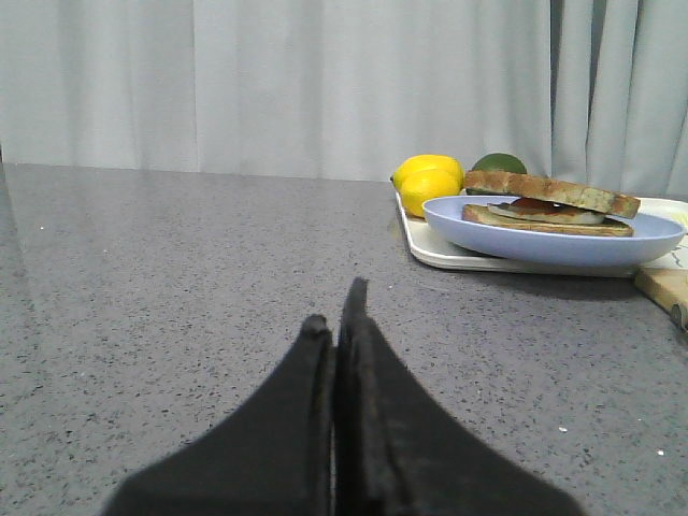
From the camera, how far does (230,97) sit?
0.74 metres

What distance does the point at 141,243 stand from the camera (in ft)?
1.59

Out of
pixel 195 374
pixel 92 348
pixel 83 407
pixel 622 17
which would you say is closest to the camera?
pixel 83 407

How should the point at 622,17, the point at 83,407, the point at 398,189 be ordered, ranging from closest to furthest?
the point at 83,407, the point at 398,189, the point at 622,17

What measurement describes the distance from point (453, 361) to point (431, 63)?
0.52 metres

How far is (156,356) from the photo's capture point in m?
0.31

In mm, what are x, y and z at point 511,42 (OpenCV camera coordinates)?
(226, -261, 723)

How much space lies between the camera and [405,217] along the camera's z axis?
1.962 feet

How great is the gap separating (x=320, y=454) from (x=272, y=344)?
0.842ft

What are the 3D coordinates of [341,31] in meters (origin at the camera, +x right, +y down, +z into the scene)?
(-0.005, -0.273, 0.714)

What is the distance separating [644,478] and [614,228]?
27.4 cm

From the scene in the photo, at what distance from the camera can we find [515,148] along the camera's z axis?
77.1 centimetres

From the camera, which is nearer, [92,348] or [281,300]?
[92,348]

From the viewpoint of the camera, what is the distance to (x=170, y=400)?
0.27 meters

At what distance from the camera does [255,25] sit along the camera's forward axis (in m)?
0.71

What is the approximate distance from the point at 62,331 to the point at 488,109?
615mm

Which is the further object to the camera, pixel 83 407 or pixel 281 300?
pixel 281 300

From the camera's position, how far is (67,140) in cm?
76.6

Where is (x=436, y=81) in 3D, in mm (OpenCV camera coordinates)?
(128, -213, 737)

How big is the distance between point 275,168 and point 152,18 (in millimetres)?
254

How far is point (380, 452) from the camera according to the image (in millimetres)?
70

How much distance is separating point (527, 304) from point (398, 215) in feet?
0.80

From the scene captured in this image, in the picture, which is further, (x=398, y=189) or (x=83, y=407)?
(x=398, y=189)
